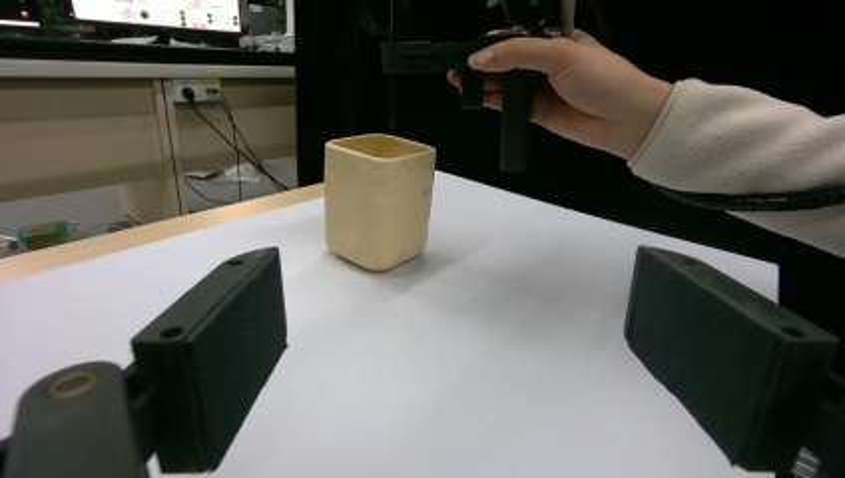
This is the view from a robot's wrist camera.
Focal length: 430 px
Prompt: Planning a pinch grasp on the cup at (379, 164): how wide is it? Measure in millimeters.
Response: 98 mm

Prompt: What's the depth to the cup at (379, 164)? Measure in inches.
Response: 14.0 in

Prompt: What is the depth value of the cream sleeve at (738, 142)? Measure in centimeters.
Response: 28.5 cm

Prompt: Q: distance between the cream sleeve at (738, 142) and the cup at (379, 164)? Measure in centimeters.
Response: 25.5 cm

